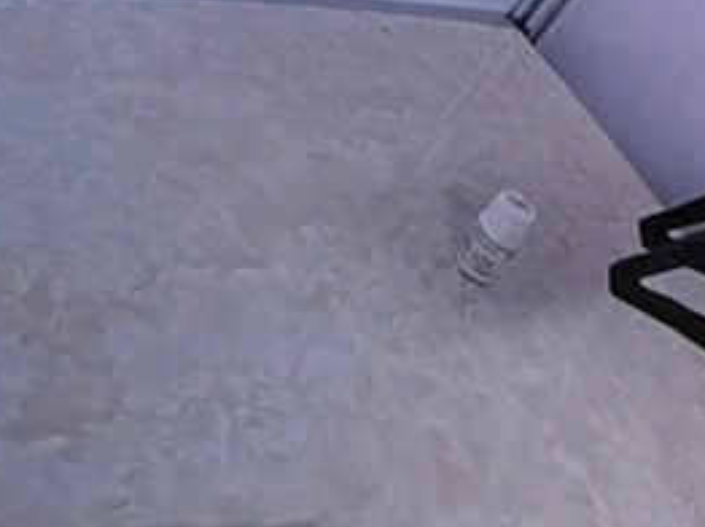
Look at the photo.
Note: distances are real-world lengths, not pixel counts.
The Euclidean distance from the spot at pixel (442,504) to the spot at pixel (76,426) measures 18 centimeters.
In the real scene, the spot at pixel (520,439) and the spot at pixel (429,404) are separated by 6 centimeters, point to point.
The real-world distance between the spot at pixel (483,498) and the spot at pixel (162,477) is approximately 17 centimeters.
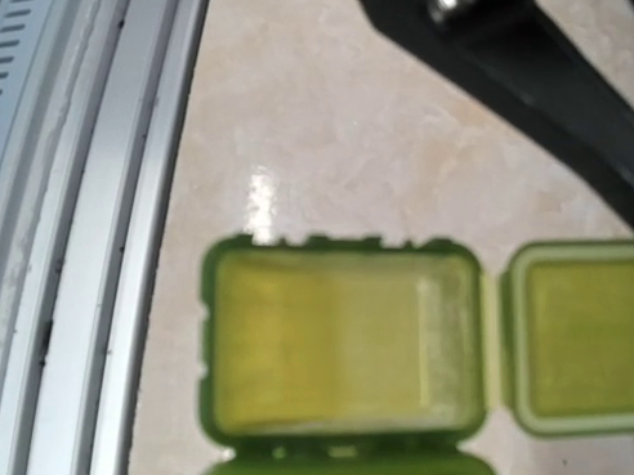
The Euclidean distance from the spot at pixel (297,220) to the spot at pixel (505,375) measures 18 centimeters.
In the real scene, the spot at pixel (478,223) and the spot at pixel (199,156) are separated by 12 centimeters, point to point.
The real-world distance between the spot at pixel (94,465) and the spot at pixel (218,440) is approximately 19 centimeters.
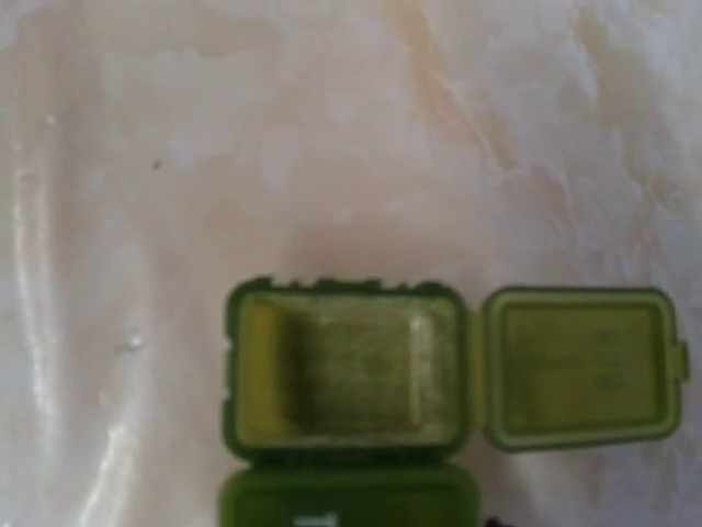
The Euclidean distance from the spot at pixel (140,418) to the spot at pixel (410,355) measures 5 centimeters.
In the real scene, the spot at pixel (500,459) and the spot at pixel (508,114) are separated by 8 centimeters, point to point.
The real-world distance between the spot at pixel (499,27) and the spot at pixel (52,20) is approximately 11 centimeters.
